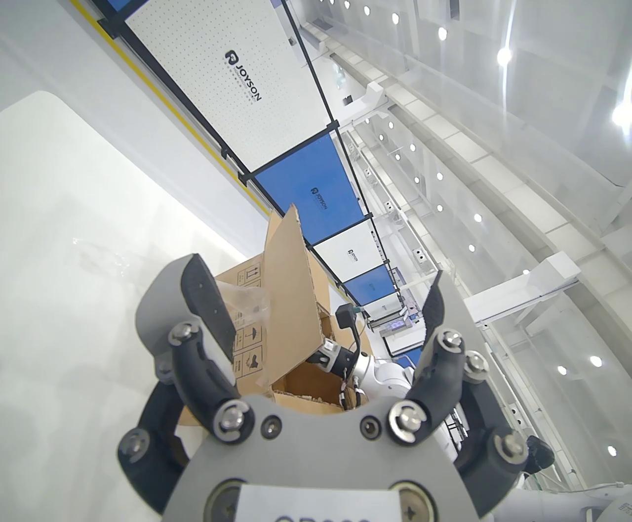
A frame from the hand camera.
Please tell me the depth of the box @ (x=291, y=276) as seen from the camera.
Looks like 319 mm.
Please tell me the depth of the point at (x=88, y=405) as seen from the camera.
Looks like 237 mm.
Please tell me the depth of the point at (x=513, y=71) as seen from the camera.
Looks like 5807 mm.
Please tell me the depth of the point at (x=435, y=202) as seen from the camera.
Looks like 9199 mm.
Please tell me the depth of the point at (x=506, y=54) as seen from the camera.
Looks like 5658 mm.
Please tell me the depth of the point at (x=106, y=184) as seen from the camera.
Looks like 366 mm.
